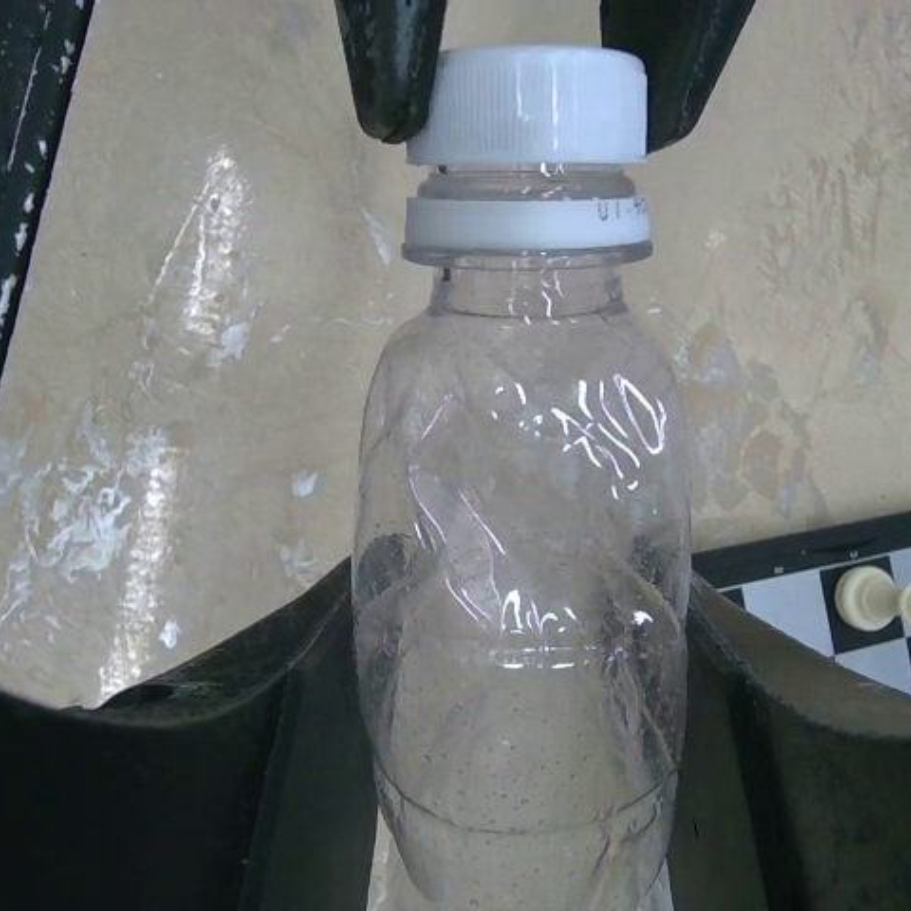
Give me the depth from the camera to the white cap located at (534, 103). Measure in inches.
The white cap located at (534, 103) sits about 3.1 inches away.
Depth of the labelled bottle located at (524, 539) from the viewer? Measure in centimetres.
About 8.7 centimetres from the camera.
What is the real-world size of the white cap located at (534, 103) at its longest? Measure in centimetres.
Approximately 2.5 centimetres.
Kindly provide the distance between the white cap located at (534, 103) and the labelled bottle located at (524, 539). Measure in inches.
About 1.9 inches.
